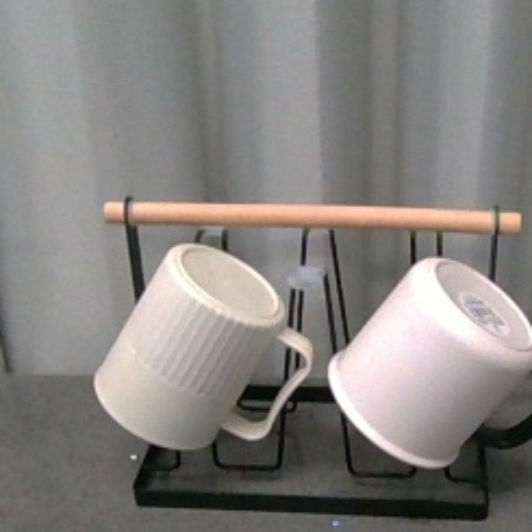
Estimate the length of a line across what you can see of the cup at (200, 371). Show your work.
Actual size ≈ 11.4 cm
Endpoints: (155, 444), (260, 277)
Size in the image = √((260 − 155)² + (444 − 277)²) = 197 px
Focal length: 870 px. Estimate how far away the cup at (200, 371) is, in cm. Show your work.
Distance from the camera = focal length × actual size / size in the image = 870 × 11.4 / 197 = 50.3 cm
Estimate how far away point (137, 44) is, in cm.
56.9
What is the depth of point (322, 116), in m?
0.59
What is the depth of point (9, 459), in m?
0.60
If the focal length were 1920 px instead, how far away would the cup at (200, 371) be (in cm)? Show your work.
Distance from the camera = focal length × actual size / size in the image = 1920 × 11.4 / 197 = 111.1 cm
